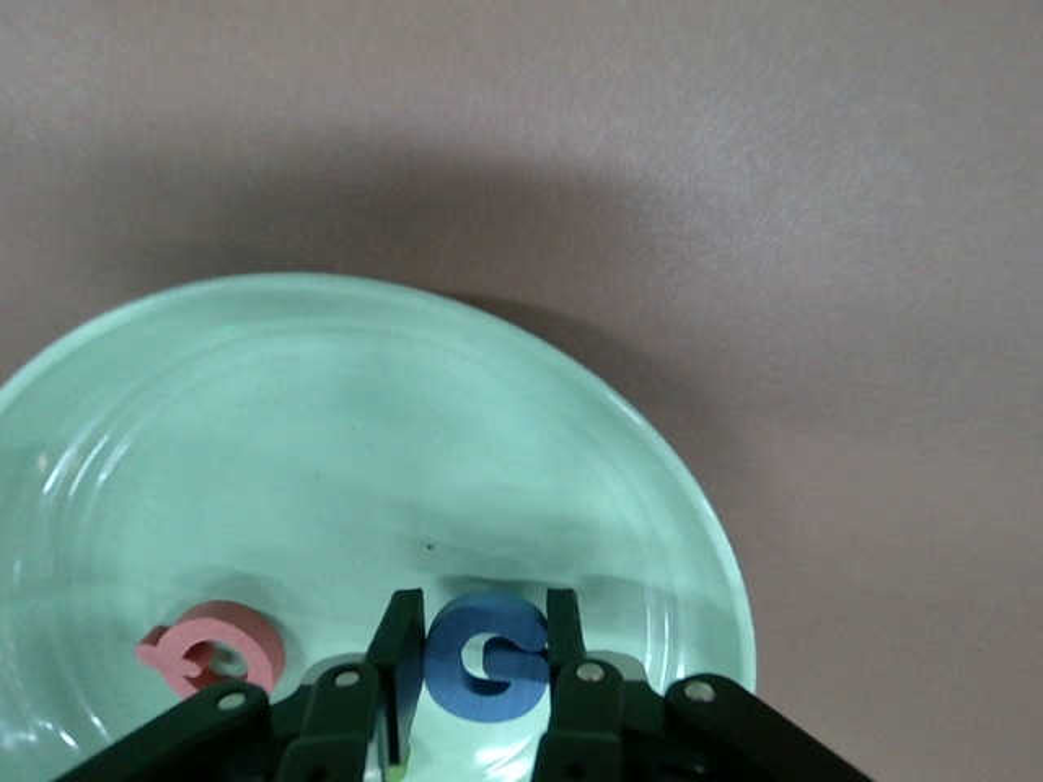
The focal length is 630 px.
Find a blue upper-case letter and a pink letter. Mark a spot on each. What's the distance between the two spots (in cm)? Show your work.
Blue upper-case letter: pixel (483, 655), depth ≈ 15.2 cm
Pink letter: pixel (206, 650), depth ≈ 17.2 cm
Difference across the image ≈ 7.8 cm
Depth difference = 17.2 - 15.2 = 2.0 cm
Total distance = √(difference across the image² + depth difference²) = √(7.8² + 2.0²) = 8.1 cm
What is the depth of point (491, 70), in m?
0.13
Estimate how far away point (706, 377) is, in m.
0.15
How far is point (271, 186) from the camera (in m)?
0.14
